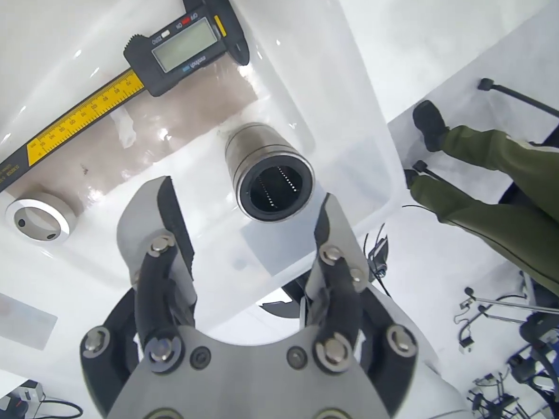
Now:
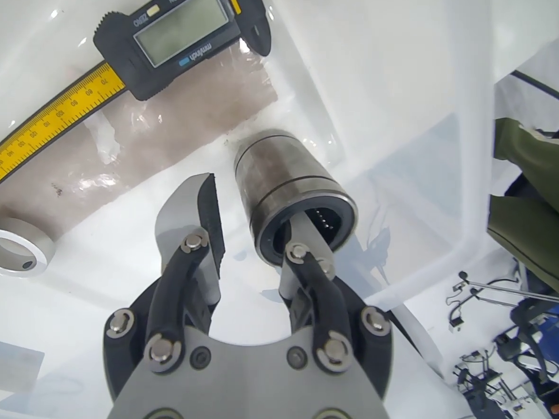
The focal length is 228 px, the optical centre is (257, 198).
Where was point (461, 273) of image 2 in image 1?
[466, 289]
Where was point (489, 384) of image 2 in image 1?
[505, 409]
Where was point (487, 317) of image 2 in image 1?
[497, 336]
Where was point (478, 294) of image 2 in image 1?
[486, 311]
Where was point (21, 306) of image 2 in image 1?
[37, 283]
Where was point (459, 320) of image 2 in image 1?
[469, 339]
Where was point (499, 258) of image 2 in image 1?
[505, 274]
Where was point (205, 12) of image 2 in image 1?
[201, 35]
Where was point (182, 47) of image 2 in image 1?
[185, 58]
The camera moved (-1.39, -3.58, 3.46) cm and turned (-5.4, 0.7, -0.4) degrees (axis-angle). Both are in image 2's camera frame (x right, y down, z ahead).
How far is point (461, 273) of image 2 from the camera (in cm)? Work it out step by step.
Match in image 1: (466, 289)
Lens distortion: too large to triangulate
Depth by eye: about 184.2 cm
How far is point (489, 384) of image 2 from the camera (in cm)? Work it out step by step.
Match in image 1: (505, 409)
Lens distortion: too large to triangulate
Depth by eye: about 313.8 cm
